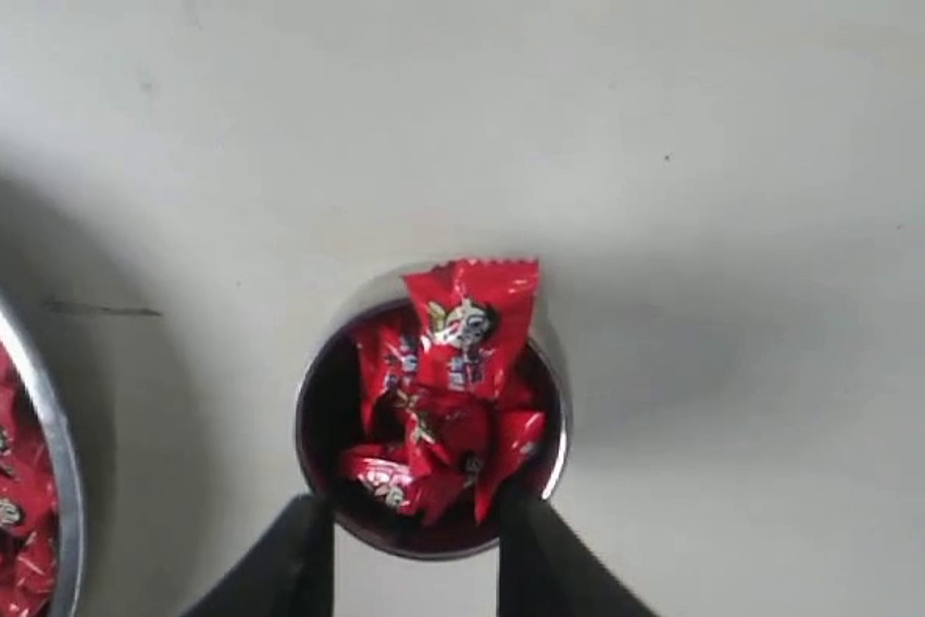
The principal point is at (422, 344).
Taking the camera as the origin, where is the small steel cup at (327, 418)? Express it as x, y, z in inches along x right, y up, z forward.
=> [-0.9, -0.7, 7.6]
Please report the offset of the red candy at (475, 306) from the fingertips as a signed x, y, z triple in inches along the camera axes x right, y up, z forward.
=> [0.5, 1.6, 1.8]
